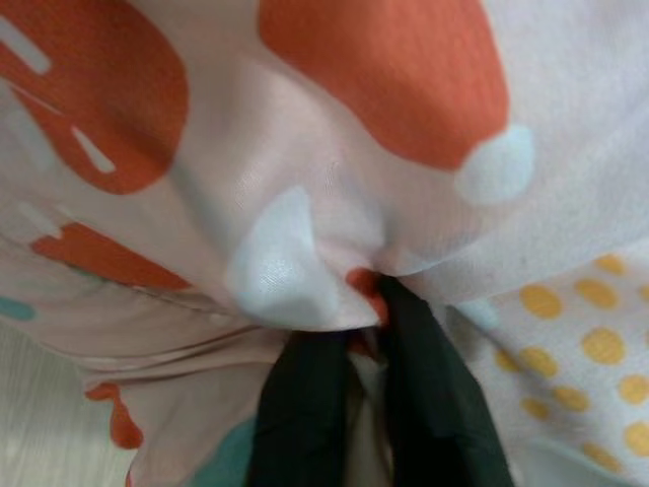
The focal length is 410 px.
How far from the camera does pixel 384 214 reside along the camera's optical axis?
0.233 feet

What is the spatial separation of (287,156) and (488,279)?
1.70 inches

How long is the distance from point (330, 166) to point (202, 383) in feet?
0.230

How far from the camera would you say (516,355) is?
3.45 inches

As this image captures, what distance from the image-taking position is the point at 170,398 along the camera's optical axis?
10.7 cm

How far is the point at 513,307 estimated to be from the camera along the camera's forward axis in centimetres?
8.8

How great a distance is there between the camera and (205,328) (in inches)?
4.11

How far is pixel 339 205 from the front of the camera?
69 millimetres

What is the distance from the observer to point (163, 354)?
0.352 ft

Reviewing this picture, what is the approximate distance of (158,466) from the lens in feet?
0.335

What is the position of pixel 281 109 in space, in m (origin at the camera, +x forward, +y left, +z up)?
(0.060, 0.007, 0.020)

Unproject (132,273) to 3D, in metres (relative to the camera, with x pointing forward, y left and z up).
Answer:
(0.090, 0.043, -0.006)

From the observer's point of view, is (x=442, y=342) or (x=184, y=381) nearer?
(x=442, y=342)

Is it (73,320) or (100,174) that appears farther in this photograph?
(73,320)

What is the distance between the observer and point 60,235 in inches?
3.31

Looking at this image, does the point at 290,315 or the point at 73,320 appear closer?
the point at 290,315

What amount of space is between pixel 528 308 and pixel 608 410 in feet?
0.085

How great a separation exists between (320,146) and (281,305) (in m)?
0.027

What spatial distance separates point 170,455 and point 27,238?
61 millimetres

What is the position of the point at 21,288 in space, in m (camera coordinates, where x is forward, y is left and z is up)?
(0.097, 0.072, -0.010)

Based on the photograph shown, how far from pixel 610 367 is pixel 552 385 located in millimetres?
12
